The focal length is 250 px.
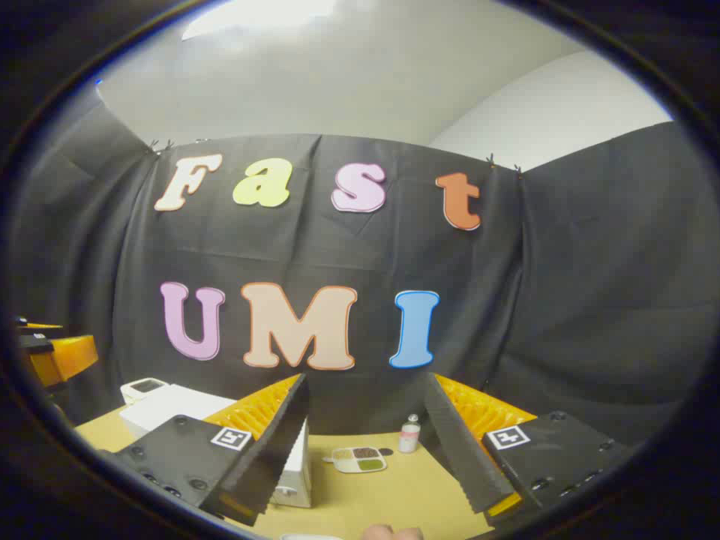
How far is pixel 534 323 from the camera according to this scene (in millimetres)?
687

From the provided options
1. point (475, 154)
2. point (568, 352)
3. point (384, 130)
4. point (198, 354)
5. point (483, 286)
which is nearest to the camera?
point (568, 352)

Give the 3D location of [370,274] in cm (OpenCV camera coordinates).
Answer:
(3.2, 1.7, 75.2)

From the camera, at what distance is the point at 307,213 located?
75.8cm

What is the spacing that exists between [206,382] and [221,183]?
810 millimetres

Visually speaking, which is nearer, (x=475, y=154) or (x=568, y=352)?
(x=568, y=352)

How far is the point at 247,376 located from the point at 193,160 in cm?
96.7

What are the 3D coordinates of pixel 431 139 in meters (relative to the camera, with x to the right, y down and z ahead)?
(0.721, -1.542, 2.055)

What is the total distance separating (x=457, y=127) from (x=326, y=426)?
2.449m

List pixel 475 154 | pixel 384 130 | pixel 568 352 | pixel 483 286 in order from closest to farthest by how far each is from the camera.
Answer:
pixel 568 352, pixel 483 286, pixel 475 154, pixel 384 130

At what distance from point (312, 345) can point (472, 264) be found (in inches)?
25.33

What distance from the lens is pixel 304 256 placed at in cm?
73.2

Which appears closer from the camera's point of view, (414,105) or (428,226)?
(428,226)

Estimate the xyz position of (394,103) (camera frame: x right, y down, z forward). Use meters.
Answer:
(0.277, -1.674, 1.611)

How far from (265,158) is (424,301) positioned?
32.37 inches

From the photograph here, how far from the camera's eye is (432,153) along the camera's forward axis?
2.800ft

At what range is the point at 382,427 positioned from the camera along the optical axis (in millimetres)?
705

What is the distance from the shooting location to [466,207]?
0.822 m

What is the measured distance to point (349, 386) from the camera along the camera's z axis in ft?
2.300

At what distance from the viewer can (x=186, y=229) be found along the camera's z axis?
26.73 inches

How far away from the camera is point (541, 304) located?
0.681m

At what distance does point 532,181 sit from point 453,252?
0.581 meters
